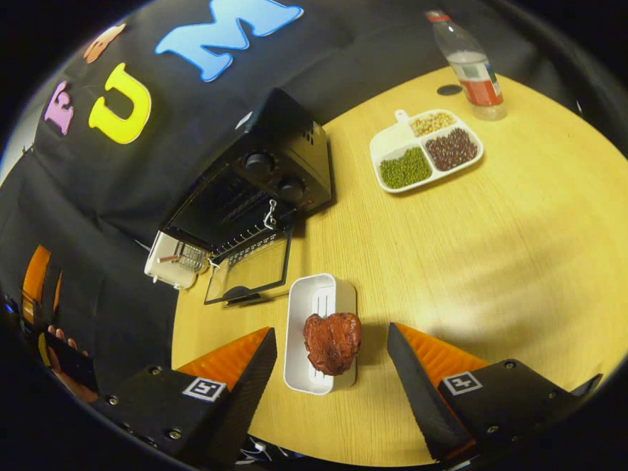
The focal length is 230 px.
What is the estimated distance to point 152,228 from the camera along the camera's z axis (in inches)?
30.38

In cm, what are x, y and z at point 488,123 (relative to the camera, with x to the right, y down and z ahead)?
(26.1, -19.5, 22.5)

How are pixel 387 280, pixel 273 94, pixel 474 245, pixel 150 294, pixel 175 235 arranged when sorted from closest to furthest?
pixel 474 245 → pixel 387 280 → pixel 273 94 → pixel 175 235 → pixel 150 294

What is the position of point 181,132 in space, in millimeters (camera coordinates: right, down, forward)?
(-394, -339, 516)

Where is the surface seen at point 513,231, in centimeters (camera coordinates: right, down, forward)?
(21.0, -0.4, 17.1)

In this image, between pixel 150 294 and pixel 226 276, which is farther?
pixel 150 294

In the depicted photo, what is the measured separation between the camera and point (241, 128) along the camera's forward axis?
0.27 meters

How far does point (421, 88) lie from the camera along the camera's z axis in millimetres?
361

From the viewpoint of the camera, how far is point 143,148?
534 millimetres

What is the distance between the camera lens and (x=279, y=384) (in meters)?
0.27

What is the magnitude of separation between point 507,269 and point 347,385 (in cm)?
22.1

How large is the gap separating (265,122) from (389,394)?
40.9 centimetres

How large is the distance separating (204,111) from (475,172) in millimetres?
632

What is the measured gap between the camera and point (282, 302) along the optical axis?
1.152 feet

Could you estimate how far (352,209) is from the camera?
1.126ft

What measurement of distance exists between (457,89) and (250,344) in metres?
0.54

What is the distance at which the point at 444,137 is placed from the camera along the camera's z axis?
264 mm

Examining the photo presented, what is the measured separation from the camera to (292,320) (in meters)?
0.27

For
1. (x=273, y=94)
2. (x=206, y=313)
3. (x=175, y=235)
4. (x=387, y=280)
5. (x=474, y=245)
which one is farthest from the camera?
(x=206, y=313)

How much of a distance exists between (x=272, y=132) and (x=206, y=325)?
1.719ft

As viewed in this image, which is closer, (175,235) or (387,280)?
(387,280)

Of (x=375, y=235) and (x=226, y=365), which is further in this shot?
(x=375, y=235)

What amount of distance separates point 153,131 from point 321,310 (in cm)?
72.6
